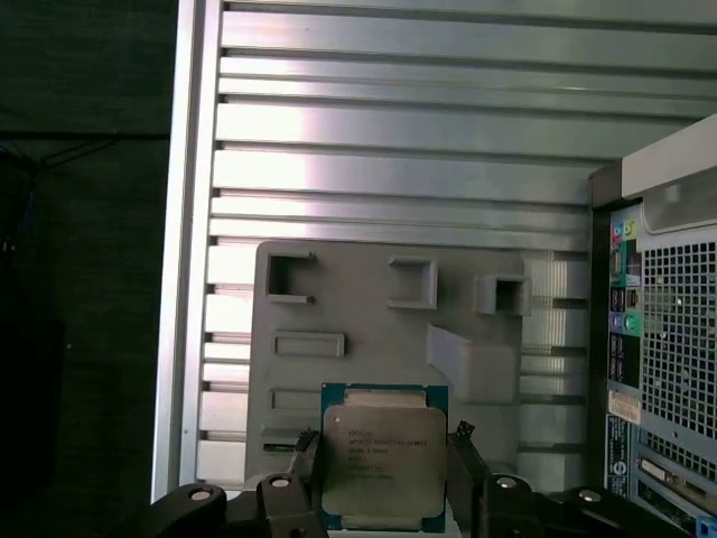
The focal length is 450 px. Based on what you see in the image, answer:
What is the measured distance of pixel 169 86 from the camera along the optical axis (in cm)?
122.6

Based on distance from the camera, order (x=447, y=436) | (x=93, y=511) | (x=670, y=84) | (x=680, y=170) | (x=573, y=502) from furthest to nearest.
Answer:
(x=93, y=511) > (x=670, y=84) > (x=680, y=170) > (x=447, y=436) > (x=573, y=502)

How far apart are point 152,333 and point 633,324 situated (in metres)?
1.170

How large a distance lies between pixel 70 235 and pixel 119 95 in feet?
1.363

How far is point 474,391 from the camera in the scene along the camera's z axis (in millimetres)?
218

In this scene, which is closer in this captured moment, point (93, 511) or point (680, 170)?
point (680, 170)

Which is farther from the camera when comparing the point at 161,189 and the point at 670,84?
the point at 161,189

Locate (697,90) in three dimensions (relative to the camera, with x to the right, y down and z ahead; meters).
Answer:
(0.287, -0.156, 0.371)

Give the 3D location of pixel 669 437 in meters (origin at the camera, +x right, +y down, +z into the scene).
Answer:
(0.197, 0.103, 0.277)

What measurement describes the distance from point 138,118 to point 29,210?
0.385 metres

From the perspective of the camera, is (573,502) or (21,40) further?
(21,40)

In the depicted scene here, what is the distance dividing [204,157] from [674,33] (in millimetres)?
410

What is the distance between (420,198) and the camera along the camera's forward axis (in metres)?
0.369

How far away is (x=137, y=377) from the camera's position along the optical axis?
1199 mm

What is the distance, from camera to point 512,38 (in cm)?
37.2

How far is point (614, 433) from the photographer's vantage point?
34.5 cm

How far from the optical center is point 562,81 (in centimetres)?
37.1

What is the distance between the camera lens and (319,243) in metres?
0.363

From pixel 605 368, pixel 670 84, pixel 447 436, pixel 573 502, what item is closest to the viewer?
pixel 573 502

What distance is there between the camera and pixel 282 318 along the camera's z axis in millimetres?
357

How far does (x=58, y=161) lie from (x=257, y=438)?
3.591 ft

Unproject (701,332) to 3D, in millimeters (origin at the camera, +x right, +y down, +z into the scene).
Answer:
(201, 33, 256)

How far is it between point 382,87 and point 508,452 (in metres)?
0.317
